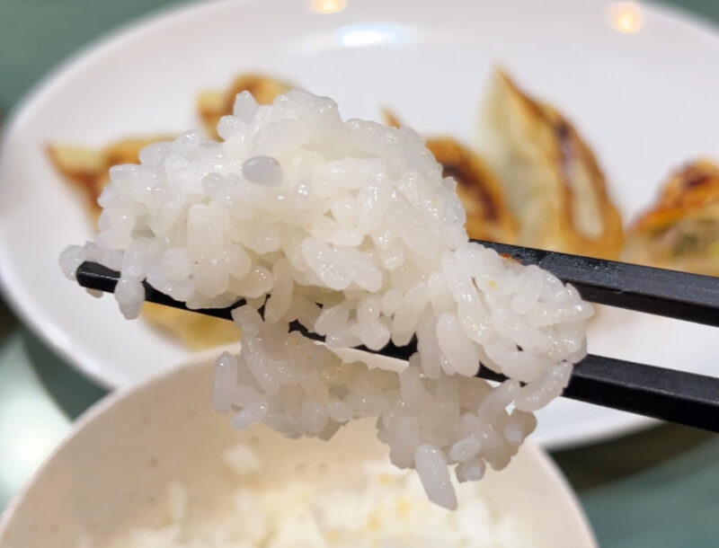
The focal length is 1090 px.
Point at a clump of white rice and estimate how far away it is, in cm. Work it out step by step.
Position in the image: (341, 285)
Edge pixels: (119, 166), (550, 400)
Size in pixels = sqrt((550 - 119)^2 + (400 - 166)^2) = 490 px
Actual size: about 7.1 cm
Depth = focal length * actual size / size in pixels = 1090 * 7.1 / 490 = 15.8 cm
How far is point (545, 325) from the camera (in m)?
0.156
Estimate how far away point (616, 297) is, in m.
0.157
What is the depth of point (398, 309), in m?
0.155
